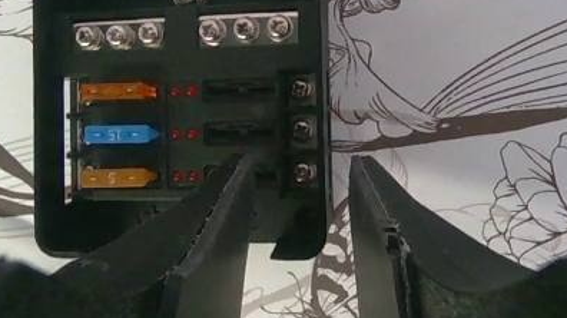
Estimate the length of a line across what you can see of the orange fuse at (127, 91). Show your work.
Physical size ≈ 2.2 cm
Opposite edges: (80, 93), (157, 90)
Apparent size = √((157 − 80)² + (93 − 90)²) = 77 px
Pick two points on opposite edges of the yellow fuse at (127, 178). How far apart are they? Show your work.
Physical size ≈ 2.1 cm
Opposite edges: (80, 178), (156, 178)
Apparent size = 156 − 80 = 76 px
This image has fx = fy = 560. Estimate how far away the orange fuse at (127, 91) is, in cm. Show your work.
Distance = focal length × physical size / apparent size = 560 × 2.2 / 77 = 16.0 cm
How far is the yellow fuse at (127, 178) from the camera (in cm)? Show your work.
Distance = focal length × physical size / apparent size = 560 × 2.1 / 76 = 15.5 cm
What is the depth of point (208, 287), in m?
0.081
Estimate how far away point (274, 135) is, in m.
0.163
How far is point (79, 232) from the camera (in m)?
0.170
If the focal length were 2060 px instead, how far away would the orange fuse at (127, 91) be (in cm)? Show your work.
Distance = focal length × physical size / apparent size = 2060 × 2.2 / 77 = 58.9 cm
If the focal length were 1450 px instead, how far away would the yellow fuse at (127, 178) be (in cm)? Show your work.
Distance = focal length × physical size / apparent size = 1450 × 2.1 / 76 = 40.1 cm
